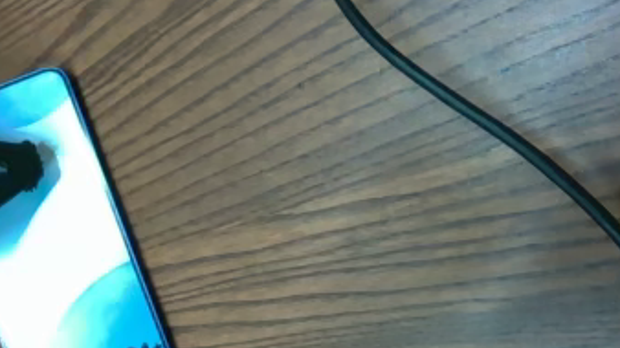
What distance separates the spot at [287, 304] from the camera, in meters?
That's 0.253 m.
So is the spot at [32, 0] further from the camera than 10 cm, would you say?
yes
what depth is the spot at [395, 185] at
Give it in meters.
Depth: 0.229 m.
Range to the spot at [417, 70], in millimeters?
198 mm, roughly.
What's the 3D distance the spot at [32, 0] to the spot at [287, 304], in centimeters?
About 19.6 cm, straight-line.
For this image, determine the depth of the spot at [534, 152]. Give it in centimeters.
Approximately 19.0 cm.
